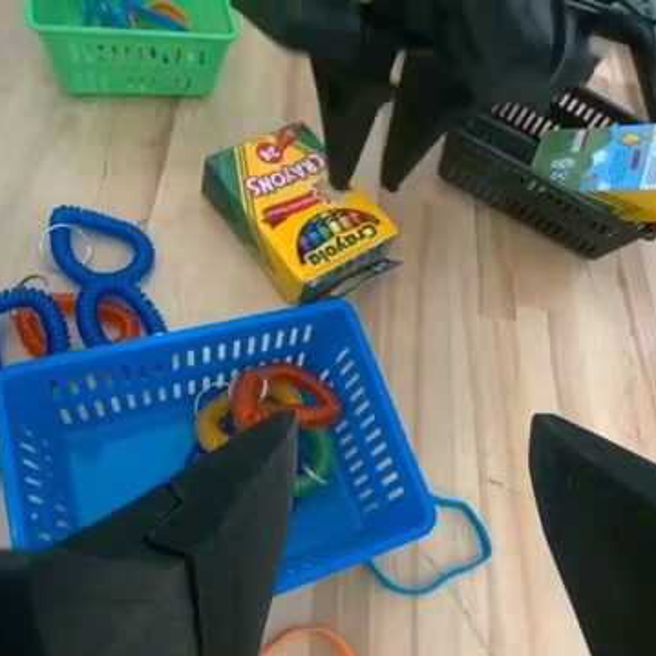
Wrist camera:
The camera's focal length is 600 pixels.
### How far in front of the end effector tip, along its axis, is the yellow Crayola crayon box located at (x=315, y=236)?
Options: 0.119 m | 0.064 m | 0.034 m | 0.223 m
0.223 m

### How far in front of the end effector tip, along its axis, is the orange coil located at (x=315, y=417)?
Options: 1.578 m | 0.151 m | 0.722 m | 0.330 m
0.151 m

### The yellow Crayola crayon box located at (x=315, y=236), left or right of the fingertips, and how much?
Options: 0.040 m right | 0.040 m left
0.040 m left

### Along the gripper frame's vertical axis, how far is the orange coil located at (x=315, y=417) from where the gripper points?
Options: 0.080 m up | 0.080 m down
0.080 m down

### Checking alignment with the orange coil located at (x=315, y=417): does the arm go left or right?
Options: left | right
left

